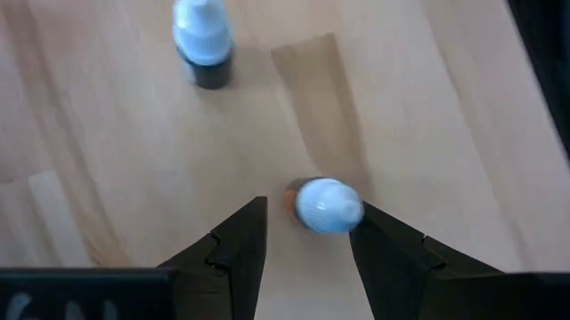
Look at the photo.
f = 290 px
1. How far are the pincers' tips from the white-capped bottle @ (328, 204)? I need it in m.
0.028 m
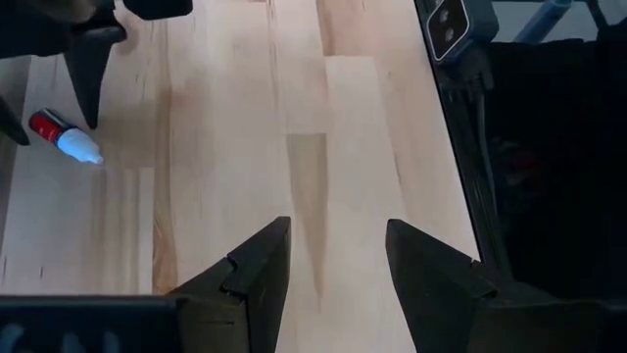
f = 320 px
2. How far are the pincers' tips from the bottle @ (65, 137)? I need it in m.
0.206 m
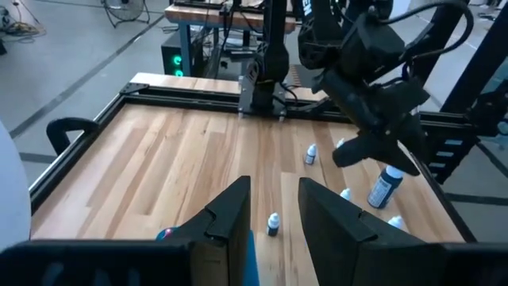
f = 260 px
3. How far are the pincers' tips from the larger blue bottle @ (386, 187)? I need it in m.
0.409 m
